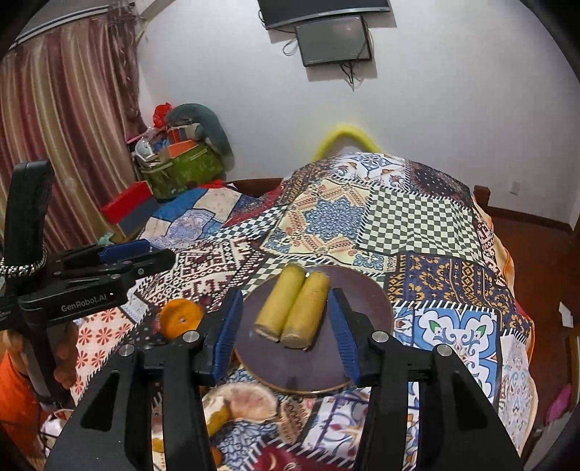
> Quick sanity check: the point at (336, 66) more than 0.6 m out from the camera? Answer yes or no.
Yes.
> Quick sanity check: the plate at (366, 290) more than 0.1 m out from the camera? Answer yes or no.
Yes.
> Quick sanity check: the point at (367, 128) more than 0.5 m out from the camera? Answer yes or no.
Yes.
